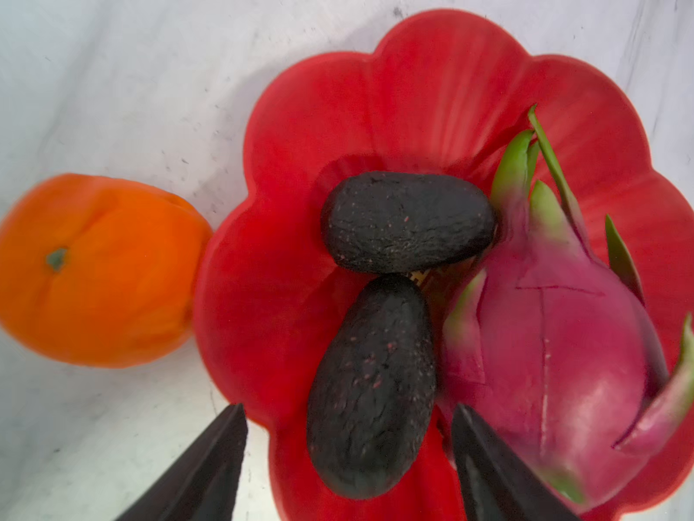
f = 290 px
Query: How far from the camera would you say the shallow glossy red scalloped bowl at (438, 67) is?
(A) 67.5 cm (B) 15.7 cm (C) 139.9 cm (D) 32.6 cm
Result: B
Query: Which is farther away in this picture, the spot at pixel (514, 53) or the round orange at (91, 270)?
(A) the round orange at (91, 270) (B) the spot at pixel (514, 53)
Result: B
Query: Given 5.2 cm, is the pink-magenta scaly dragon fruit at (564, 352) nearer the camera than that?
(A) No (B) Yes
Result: A
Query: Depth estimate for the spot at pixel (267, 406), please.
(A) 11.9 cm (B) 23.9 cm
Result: A
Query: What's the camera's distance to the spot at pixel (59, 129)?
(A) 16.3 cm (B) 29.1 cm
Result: A
